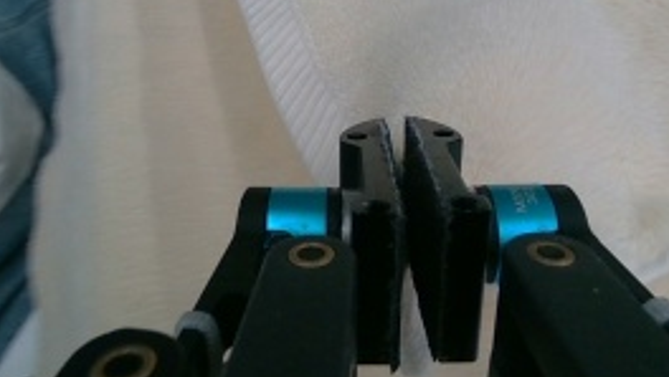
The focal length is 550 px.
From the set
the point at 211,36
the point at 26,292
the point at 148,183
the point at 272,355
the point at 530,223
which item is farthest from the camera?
the point at 26,292

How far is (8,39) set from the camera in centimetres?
31.9

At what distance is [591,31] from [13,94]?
0.28 metres

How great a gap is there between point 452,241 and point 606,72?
160 millimetres

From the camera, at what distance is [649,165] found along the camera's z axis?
0.19m

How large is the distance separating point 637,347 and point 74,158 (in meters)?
0.18

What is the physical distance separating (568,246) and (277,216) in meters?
0.04

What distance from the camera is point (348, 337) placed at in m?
0.06

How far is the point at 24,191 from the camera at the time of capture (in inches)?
10.72

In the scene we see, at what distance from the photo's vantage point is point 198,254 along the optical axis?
0.543ft

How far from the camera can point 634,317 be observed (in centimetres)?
6.0

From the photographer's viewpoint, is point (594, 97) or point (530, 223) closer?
point (530, 223)

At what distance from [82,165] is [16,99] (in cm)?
13.7

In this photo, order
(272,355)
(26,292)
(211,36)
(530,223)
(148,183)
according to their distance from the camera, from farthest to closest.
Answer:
1. (26,292)
2. (211,36)
3. (148,183)
4. (530,223)
5. (272,355)

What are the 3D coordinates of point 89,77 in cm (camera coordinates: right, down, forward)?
(-9.1, -4.1, 20.1)

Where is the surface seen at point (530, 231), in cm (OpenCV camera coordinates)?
(2.9, 0.6, 8.1)

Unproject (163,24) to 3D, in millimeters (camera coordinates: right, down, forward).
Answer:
(-68, -65, 214)

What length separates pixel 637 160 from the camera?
0.618 feet

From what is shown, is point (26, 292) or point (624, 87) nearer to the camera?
point (624, 87)

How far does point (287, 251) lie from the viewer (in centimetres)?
7.3

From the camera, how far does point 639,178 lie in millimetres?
185

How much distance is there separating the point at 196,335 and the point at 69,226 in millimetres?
130
